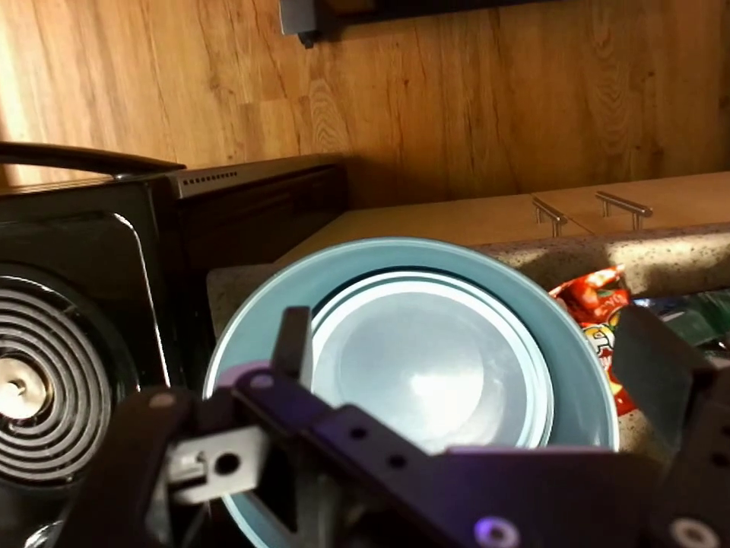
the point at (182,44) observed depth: 129.1cm
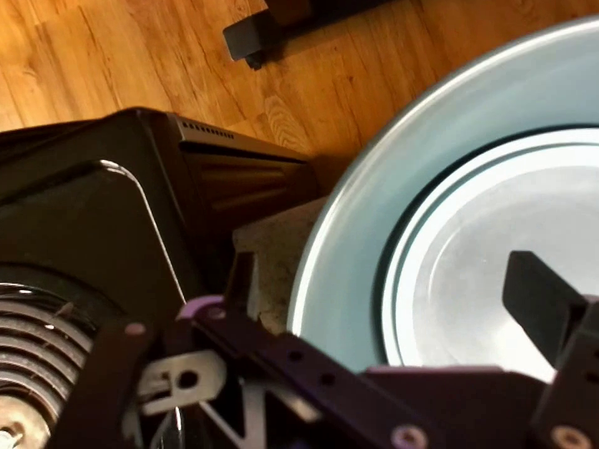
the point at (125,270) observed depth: 29.4cm
